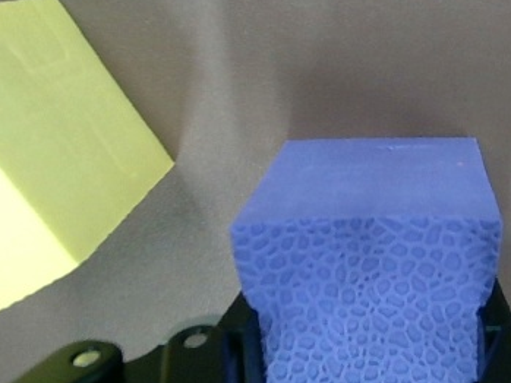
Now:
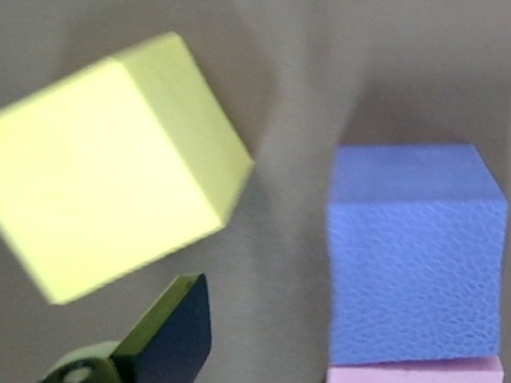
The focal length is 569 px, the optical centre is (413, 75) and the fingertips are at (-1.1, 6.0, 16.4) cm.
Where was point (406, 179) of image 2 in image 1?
[362, 182]
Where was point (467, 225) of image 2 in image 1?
[437, 253]
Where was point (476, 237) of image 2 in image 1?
[450, 272]
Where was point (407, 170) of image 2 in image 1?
[369, 170]
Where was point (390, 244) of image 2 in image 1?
[324, 280]
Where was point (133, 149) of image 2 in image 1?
out of view
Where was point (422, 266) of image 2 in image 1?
[375, 312]
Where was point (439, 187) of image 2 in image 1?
[405, 195]
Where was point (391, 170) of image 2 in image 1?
[346, 170]
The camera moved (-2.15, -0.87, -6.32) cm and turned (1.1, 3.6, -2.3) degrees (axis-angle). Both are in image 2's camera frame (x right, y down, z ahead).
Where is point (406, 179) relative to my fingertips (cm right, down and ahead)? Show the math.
In image 1: (362, 182)
Lens distortion: small
Without the rotation = (362, 182) rotated by (-1.1, -3.6, 2.3) degrees = (321, 191)
Disparity in x = 321 - 406 = -85 px
Pixels from centre = 321 - 413 = -92 px
Depth = (focal length * move right - pixels from centre * move ahead) / disparity = (569 * (-2.15) - (-92) * (-6.32)) / (-85) = (-1223.35 - 581.44) / (-85) = -1804.79 / (-85) = 21.2 cm
Right of the camera = (x - centre x) * depth / focal length = (406 - 413) * 21.2 / 569 = -0.3 cm
Down from the camera = (y - centre y) * depth / focal length = (179 - 75) * 21.2 / 569 = 3.9 cm
Offset = (right, down, depth) - fingertips = (-0.3, 3.9, 21.2) - (-1.1, 6.0, 16.4) = (0.8, -2.1, 4.8) cm
Is that point where the fingertips would close? no
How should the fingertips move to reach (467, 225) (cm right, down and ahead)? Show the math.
In image 1: (437, 253)
Lens distortion: small
Without the rotation = (437, 253) rotated by (-1.1, -3.6, 2.3) degrees = (394, 265)
Disparity in x = 394 - 467 = -73 px
Pixels from centre = 394 - 413 = -19 px
Depth = (focal length * move right - pixels from centre * move ahead) / disparity = (569 * (-2.15) - (-19) * (-6.32)) / (-73) = (-1223.35 - 120.08) / (-73) = -1343.43 / (-73) = 18.4 cm
Right of the camera = (x - centre x) * depth / focal length = (467 - 413) * 18.4 / 569 = 1.7 cm
Down from the camera = (y - centre y) * depth / focal length = (225 - 75) * 18.4 / 569 = 4.9 cm
Offset = (right, down, depth) - fingertips = (1.7, 4.9, 18.4) - (-1.1, 6.0, 16.4) = (2.8, -1.1, 2.0) cm
Is that point where the fingertips would close? no
